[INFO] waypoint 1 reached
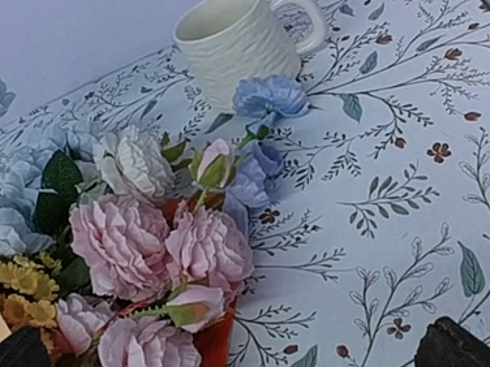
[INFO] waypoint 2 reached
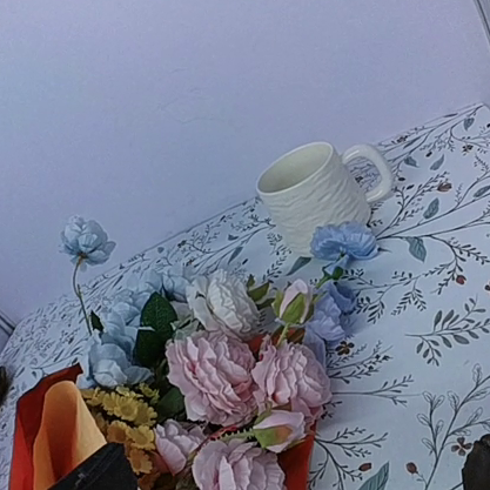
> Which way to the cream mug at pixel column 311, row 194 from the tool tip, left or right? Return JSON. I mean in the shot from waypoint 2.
{"value": "right"}
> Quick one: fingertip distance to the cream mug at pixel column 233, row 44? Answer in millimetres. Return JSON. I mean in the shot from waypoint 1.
{"value_mm": 295}
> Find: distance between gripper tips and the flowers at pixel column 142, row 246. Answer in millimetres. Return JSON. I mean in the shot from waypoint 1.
{"value_mm": 173}
